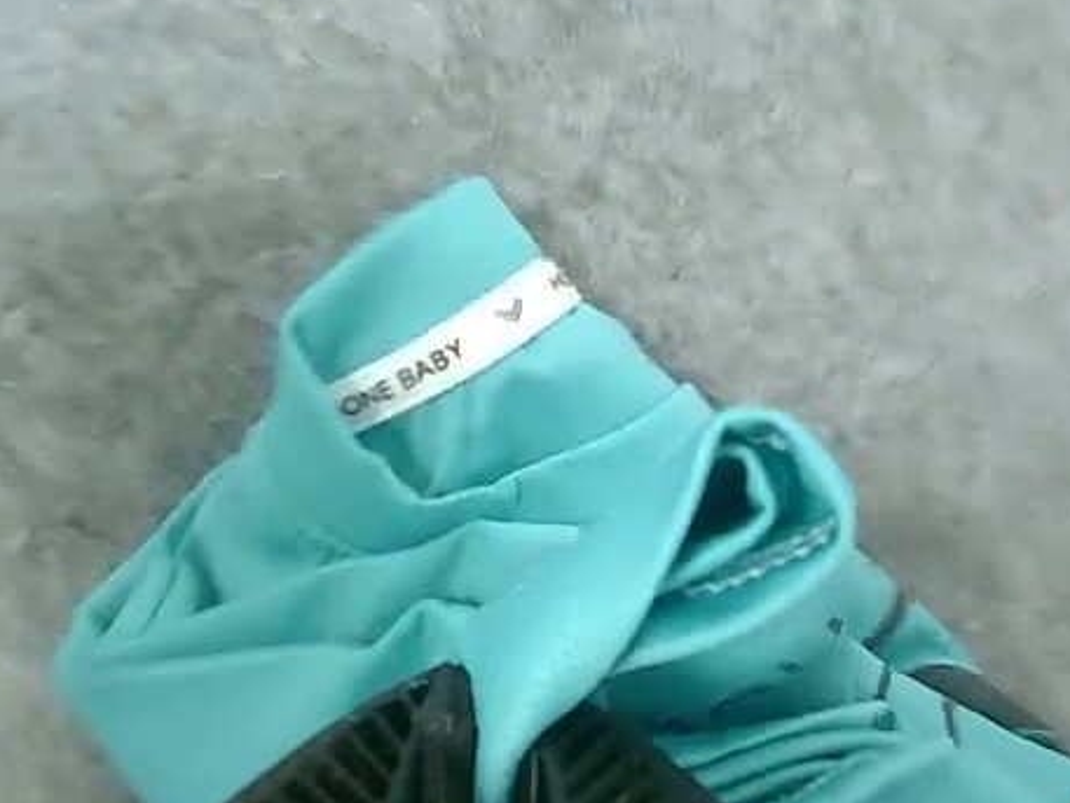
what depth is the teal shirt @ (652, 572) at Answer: I'd estimate 12.3 centimeters.
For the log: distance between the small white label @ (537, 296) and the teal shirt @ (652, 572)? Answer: It's about 6.6 centimeters.
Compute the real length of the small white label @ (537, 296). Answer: It's 4.3 centimeters long.
